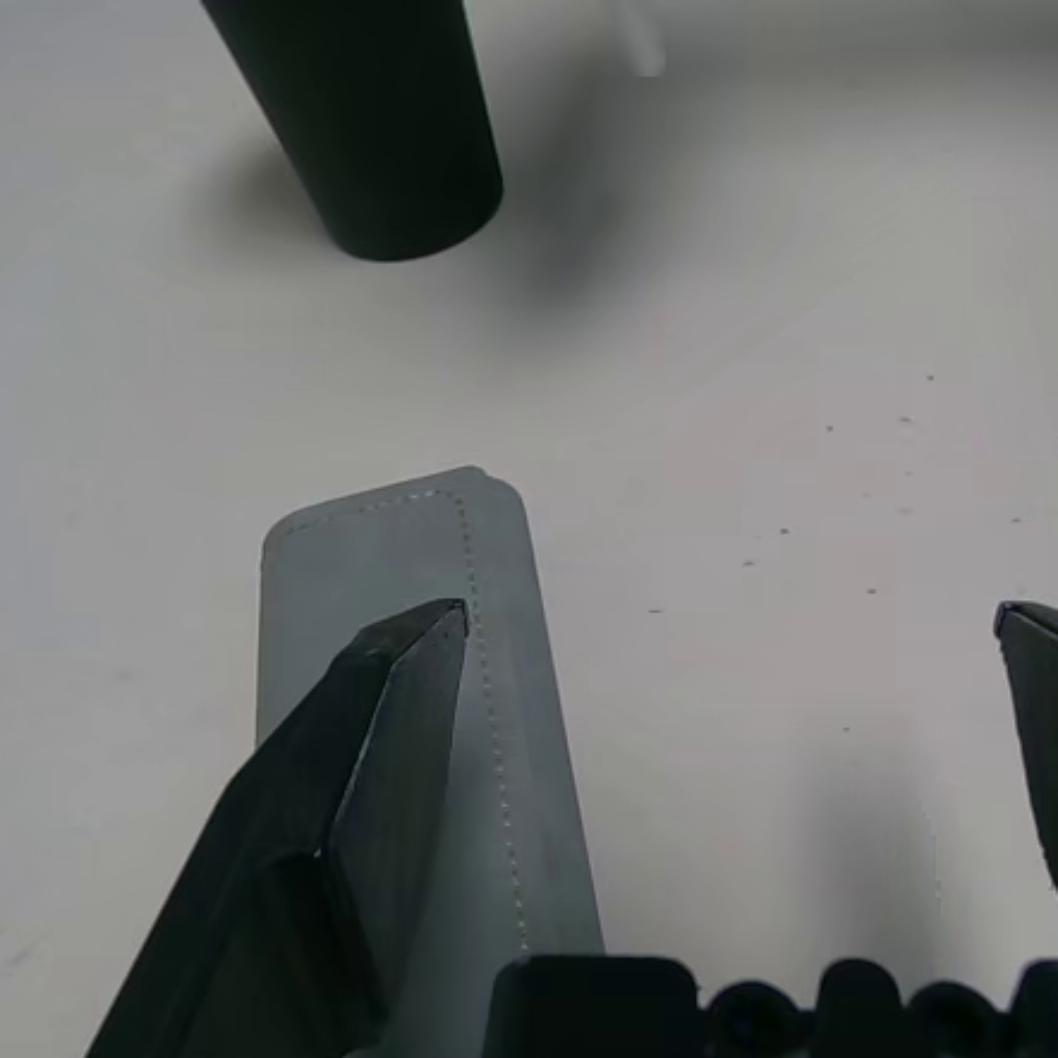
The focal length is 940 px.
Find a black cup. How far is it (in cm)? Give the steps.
Position in the image: (367, 120)
Edge pixels: (276, 137), (482, 90)
Apparent size = √((482 − 276)² + (137 − 90)²) = 211 px
True size ≈ 6.1 cm
Depth = focal length × true size / apparent size = 940 × 6.1 / 211 = 27.2 cm
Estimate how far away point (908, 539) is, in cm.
20.8
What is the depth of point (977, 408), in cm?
22.8
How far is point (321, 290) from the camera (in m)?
0.293
